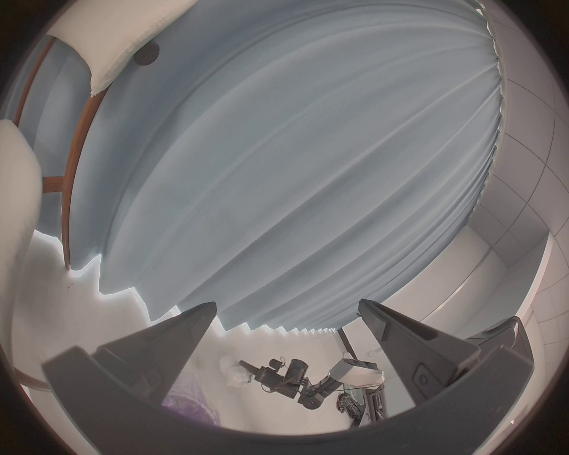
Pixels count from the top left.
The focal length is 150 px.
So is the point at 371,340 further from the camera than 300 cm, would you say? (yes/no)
No.
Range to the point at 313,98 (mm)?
Around 239 mm.
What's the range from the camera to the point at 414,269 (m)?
Around 1.344 m.
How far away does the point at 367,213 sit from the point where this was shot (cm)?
Around 37.8 cm.
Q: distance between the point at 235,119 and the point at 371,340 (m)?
Around 2.650 m.
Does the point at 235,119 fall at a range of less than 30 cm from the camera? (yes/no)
Yes.
